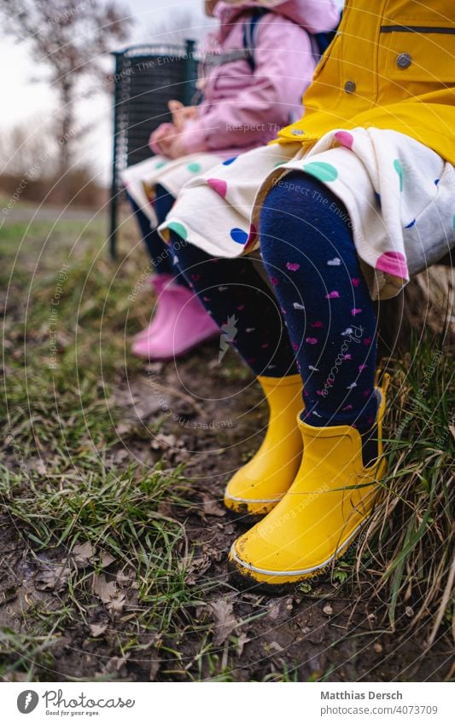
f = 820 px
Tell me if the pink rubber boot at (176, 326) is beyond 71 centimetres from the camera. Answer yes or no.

Yes

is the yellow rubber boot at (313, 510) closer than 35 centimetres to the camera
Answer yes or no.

No

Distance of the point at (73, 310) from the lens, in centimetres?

138.4 centimetres

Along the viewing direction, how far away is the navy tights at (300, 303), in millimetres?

711 millimetres

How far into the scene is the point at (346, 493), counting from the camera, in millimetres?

756 millimetres

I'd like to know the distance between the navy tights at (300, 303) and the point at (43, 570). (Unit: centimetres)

34.1 centimetres

